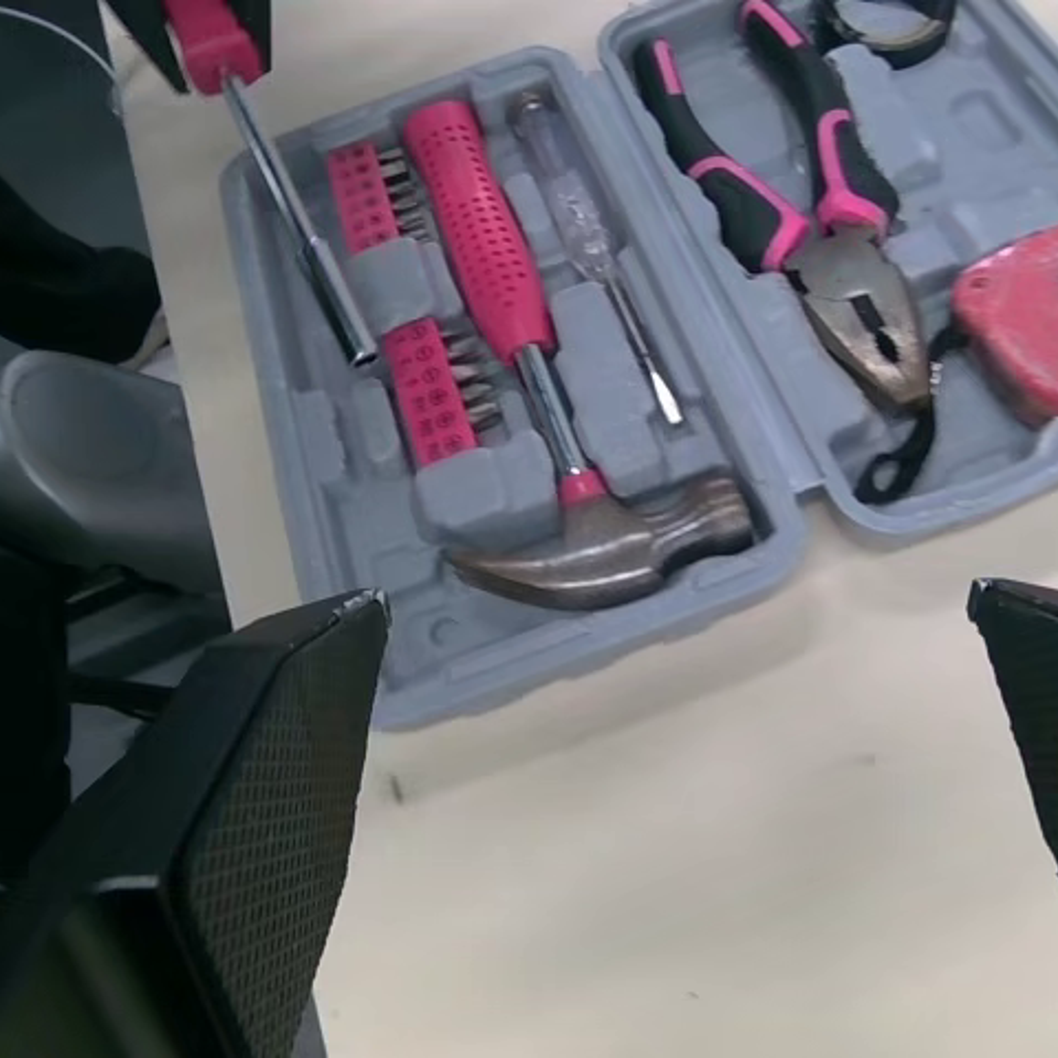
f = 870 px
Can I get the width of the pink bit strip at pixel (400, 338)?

Approximately 1.7 cm

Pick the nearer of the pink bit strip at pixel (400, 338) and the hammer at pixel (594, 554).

The hammer

